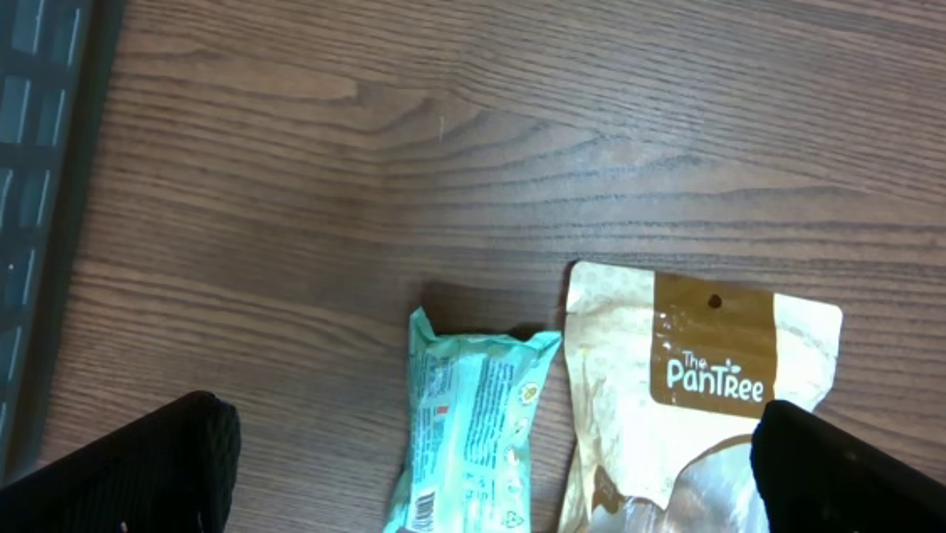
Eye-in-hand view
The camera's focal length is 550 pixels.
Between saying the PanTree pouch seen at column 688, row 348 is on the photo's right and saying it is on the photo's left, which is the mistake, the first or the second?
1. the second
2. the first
1
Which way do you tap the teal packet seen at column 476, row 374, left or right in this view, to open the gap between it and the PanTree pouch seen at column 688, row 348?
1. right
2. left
2
